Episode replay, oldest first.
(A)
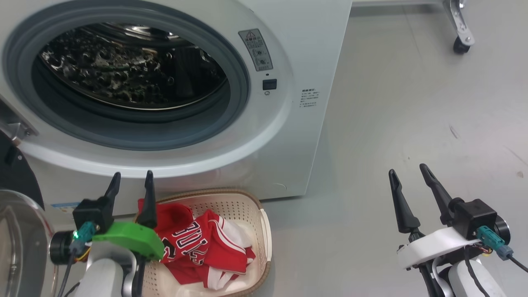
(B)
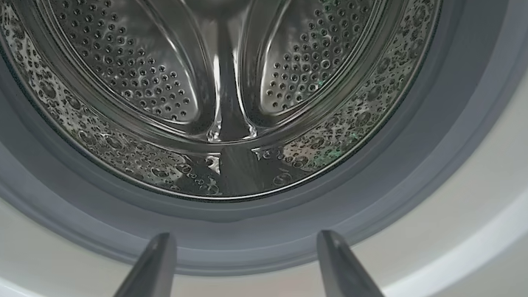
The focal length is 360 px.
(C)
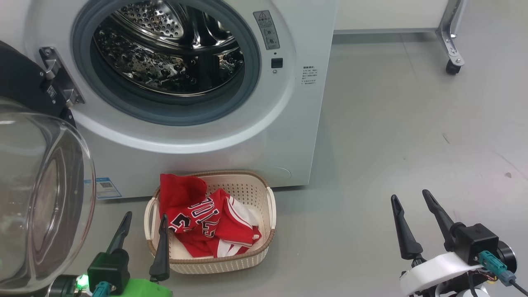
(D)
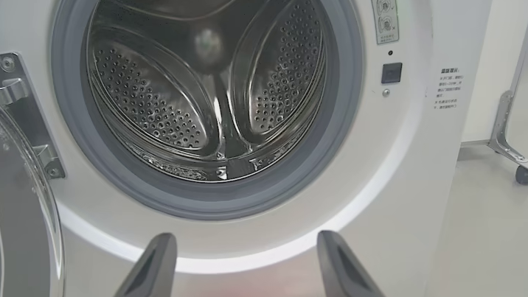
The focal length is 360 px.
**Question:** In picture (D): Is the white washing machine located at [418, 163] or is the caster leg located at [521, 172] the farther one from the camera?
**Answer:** caster leg

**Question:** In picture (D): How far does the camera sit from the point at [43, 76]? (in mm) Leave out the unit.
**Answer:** 350

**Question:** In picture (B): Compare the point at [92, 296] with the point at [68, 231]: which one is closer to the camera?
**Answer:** point at [68, 231]

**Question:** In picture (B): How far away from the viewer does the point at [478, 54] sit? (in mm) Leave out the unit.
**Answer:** 201

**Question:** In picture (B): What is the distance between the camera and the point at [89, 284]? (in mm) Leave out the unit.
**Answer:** 259

